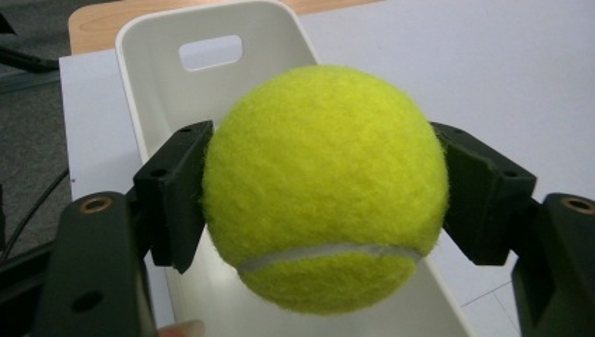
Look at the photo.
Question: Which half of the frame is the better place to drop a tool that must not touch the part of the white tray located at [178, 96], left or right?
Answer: right

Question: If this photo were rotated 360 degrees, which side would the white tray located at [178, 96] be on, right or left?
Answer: left

